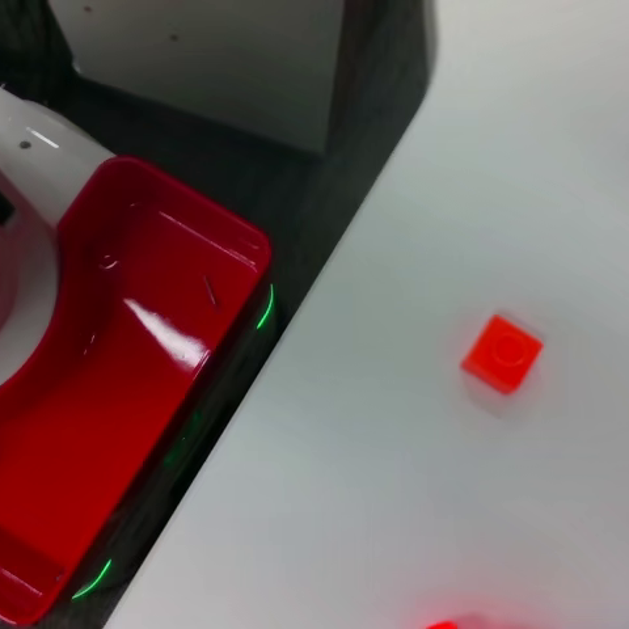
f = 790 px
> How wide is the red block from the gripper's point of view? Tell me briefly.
Something like 1.6 cm.
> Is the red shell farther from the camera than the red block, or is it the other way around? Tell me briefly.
the red shell
